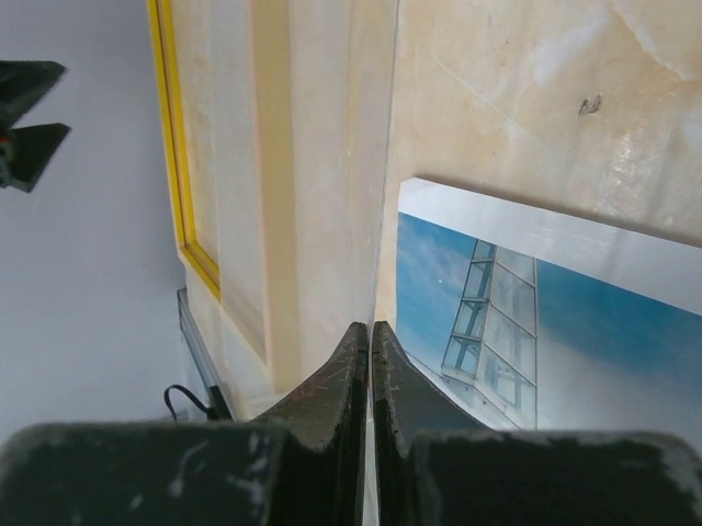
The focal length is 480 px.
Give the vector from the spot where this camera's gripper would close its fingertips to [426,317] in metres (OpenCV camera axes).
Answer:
(0.024, 0.000, 0.039)

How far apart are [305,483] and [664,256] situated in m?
0.101

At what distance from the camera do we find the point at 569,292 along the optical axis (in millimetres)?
128

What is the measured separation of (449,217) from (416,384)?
0.283ft

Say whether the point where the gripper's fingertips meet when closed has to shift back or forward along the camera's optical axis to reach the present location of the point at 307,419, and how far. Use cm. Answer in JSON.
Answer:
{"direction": "back", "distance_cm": 7.2}

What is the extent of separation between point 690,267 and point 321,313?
0.701 feet

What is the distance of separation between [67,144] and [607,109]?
646 millimetres

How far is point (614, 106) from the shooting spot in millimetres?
111

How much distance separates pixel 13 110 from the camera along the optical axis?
0.395 metres

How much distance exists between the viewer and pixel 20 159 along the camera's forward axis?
484mm

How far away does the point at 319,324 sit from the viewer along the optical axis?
295 millimetres

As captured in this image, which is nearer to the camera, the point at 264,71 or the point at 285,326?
the point at 264,71

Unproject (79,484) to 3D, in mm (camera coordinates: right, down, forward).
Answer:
(-18, 15, 32)

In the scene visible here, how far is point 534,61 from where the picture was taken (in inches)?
5.08

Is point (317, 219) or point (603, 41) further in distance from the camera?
point (317, 219)

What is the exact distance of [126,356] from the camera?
788 millimetres

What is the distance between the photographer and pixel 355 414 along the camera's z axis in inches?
3.30

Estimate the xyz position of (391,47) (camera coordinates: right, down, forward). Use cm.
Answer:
(1.6, -8.5, 18.6)

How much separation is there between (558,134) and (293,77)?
0.184 m

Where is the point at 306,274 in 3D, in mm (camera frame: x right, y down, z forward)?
(-27, 7, 301)

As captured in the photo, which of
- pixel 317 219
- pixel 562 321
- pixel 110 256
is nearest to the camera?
pixel 562 321

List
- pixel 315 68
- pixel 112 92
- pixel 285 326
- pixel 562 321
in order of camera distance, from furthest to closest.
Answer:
pixel 112 92 → pixel 285 326 → pixel 315 68 → pixel 562 321

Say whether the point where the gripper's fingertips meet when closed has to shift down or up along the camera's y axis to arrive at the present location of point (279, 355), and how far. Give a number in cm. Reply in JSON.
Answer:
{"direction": "down", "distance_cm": 4.3}

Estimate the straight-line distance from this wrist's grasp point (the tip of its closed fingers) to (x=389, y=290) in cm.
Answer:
6.8

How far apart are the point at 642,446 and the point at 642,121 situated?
0.328ft

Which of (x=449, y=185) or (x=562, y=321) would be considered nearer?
(x=562, y=321)

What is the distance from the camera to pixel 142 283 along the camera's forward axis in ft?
2.421
